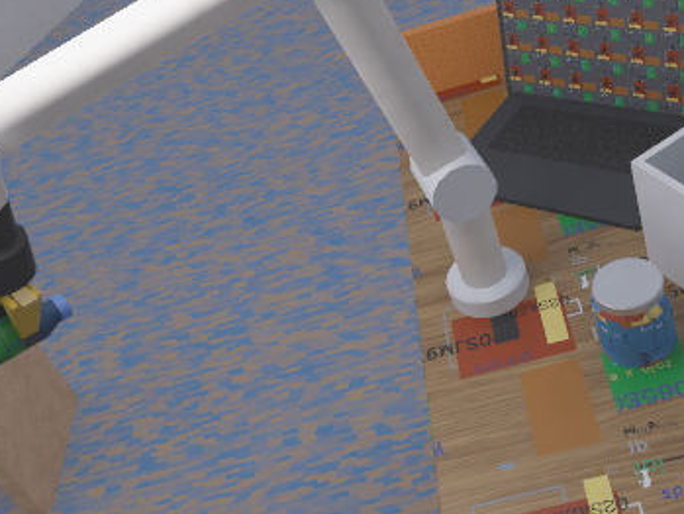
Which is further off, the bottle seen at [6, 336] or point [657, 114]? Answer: point [657, 114]
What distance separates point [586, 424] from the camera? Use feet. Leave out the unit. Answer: 3.7
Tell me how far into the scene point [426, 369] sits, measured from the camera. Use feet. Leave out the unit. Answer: 4.2
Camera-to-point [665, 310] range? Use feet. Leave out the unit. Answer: 3.6
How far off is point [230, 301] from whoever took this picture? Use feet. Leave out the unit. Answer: 9.0
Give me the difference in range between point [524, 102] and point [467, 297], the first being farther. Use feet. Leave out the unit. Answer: 1.0
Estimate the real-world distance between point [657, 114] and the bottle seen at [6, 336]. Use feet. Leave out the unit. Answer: 3.1
